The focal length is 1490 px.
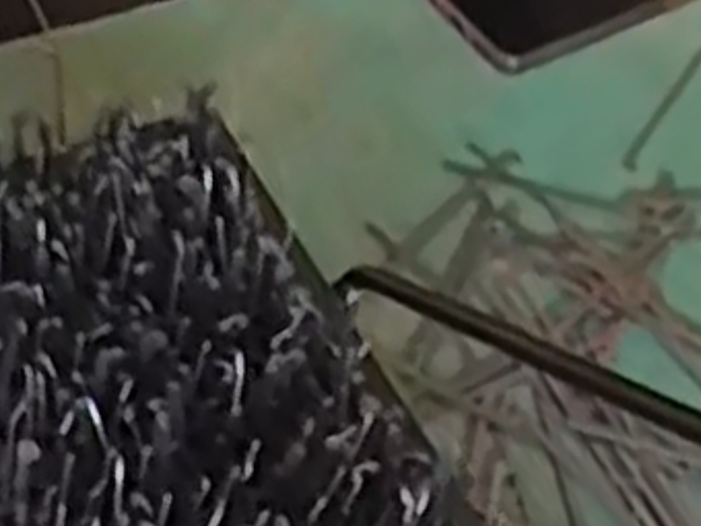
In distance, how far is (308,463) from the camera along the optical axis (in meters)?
0.406

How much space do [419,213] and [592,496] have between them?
0.151 metres

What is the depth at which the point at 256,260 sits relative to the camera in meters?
0.452

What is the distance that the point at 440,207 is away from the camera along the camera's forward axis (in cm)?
63.5

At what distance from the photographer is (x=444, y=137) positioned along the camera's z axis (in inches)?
26.25

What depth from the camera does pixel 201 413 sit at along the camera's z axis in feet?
1.329

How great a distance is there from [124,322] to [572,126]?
1.047ft

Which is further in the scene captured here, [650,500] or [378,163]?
[378,163]

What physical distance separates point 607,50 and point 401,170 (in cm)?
13.2

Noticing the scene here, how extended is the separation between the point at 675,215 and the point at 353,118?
148 mm

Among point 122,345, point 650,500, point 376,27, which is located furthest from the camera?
point 376,27

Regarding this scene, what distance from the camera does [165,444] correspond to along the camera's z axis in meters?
0.402

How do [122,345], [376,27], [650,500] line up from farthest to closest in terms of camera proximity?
[376,27] → [650,500] → [122,345]

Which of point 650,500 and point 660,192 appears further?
point 660,192

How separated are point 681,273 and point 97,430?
1.033 ft

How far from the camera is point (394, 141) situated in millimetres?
663

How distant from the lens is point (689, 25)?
2.394 ft

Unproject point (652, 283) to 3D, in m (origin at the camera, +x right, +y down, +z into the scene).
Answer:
(0.126, 0.009, 0.627)

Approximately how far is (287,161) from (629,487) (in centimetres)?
20.8

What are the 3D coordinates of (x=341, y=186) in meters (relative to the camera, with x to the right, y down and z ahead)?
(-0.004, -0.033, 0.645)

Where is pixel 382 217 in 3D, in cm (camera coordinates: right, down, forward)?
(1.3, -1.9, 63.2)

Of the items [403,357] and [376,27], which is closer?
[403,357]

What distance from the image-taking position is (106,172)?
45.5cm
